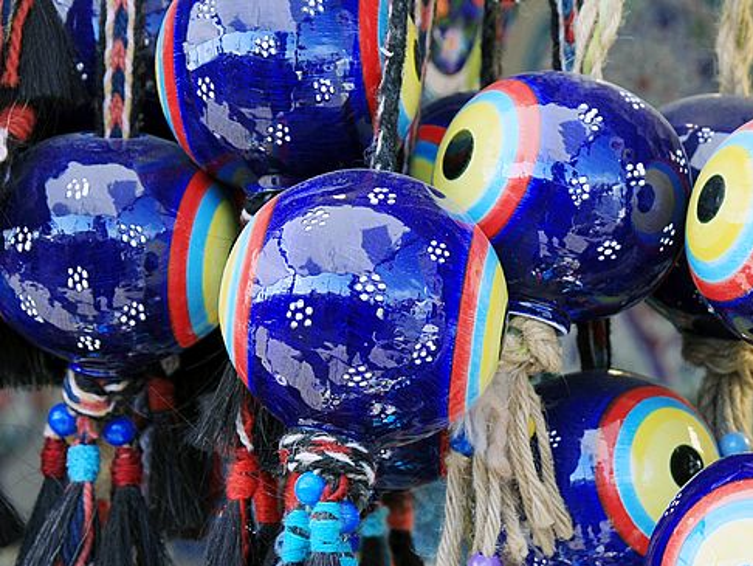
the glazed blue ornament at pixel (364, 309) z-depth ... 59.7 centimetres
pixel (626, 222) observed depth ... 64.6 centimetres
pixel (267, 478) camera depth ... 67.9 centimetres
